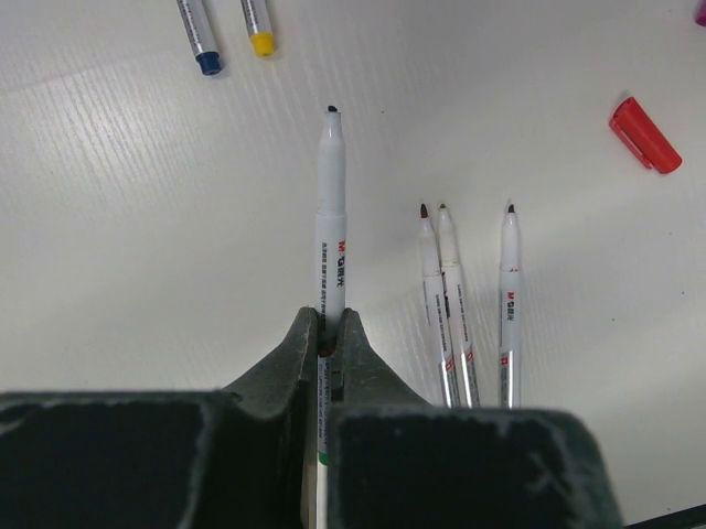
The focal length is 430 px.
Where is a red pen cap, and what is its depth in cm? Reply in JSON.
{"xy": [631, 123], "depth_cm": 20.5}
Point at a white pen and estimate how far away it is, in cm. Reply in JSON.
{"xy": [452, 269], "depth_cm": 21.8}
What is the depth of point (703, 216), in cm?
22.3
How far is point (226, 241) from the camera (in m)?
0.215
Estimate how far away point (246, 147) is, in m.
0.207
